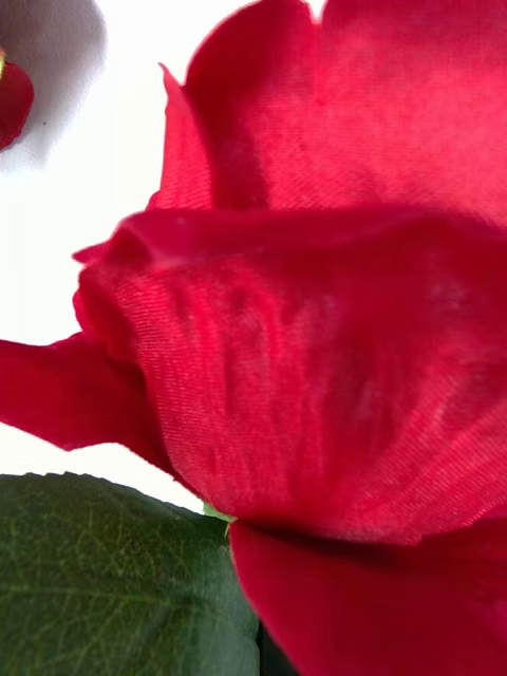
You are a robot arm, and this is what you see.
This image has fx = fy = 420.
1. Report the depth value at the point at (75, 125). Report lengths in cm. Tell me briefly.
Close to 9.4 cm.
2. Is the point at (184, 63) in excess of 6 cm from the lens? Return a boolean.
True
3. How far from the camera would you say the point at (161, 59) is in cm? Tell me briefly.
Approximately 9.0 cm.
4. In this picture, how far from the camera is the point at (49, 138) in cm? Tell me briefly.
About 9.4 cm from the camera.
